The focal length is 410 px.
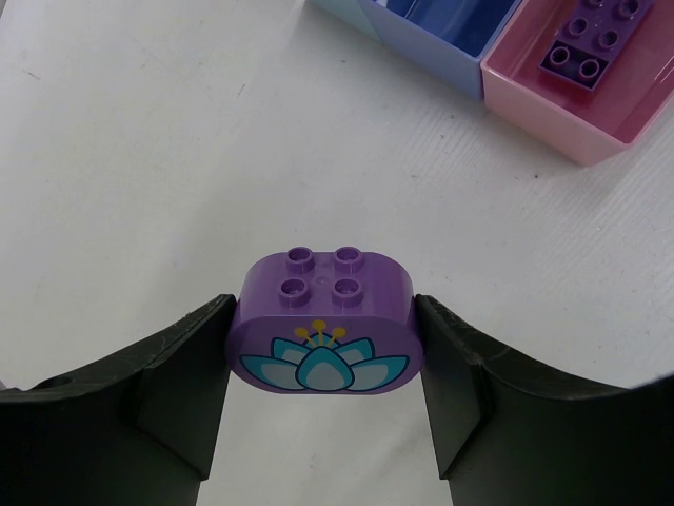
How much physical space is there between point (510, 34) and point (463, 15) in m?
0.073

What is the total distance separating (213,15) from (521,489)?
1.152 feet

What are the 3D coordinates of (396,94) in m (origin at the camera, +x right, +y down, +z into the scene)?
(0.037, -0.107, 0.267)

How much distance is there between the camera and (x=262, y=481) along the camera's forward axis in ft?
1.080

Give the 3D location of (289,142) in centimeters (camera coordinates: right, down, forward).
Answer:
(-3.7, -8.3, 29.6)

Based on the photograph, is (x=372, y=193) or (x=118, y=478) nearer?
(x=118, y=478)

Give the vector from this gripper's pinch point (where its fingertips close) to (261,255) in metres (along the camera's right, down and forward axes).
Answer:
(-0.053, -0.019, 0.162)

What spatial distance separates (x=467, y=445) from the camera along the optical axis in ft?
0.284

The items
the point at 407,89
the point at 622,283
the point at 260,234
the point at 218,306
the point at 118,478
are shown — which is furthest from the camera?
the point at 260,234

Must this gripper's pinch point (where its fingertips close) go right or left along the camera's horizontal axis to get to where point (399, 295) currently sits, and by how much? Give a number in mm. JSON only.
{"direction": "right", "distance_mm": 24}

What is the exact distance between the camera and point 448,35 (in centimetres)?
24.9

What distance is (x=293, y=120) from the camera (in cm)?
29.4

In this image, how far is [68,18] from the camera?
358 mm

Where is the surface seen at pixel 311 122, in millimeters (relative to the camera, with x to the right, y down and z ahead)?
(-20, -96, 289)

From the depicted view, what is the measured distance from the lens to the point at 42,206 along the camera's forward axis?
1.278 ft

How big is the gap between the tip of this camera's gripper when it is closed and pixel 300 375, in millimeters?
28

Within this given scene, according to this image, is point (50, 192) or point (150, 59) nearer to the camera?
point (150, 59)

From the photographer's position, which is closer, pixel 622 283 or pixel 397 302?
pixel 397 302

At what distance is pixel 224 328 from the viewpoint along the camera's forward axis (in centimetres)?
13.2

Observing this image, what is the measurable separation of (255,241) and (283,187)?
0.155 ft

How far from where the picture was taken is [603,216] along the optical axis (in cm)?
23.3

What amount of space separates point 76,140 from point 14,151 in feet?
0.278

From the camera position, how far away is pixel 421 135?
264 millimetres

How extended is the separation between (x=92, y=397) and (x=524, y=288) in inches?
9.49

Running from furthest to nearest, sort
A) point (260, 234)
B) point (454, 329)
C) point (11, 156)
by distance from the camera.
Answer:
point (11, 156), point (260, 234), point (454, 329)

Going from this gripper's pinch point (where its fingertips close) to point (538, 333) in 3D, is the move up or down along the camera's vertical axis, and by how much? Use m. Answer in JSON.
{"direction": "down", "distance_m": 0.029}

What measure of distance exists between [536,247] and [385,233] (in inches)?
3.67
